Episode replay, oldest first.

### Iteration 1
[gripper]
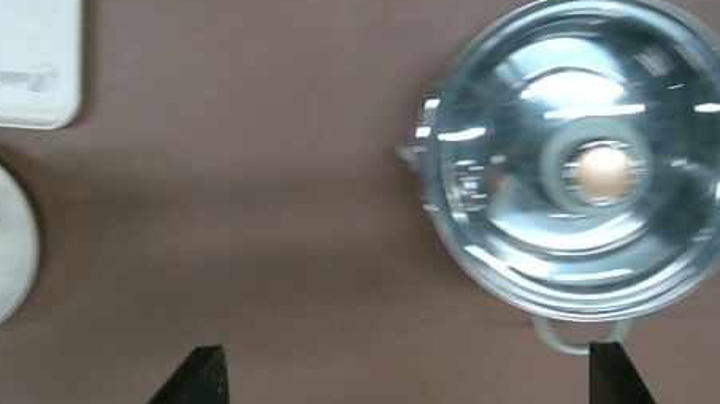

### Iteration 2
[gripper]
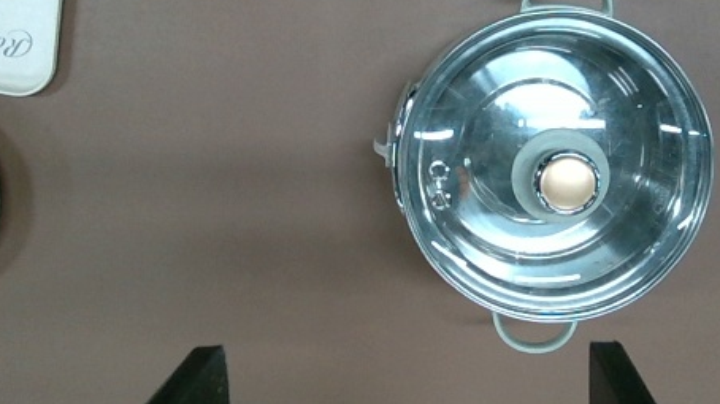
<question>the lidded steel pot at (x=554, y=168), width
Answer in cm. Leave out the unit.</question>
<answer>25.0</answer>
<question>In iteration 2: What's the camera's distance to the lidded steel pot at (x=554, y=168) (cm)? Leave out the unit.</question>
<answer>42.9</answer>
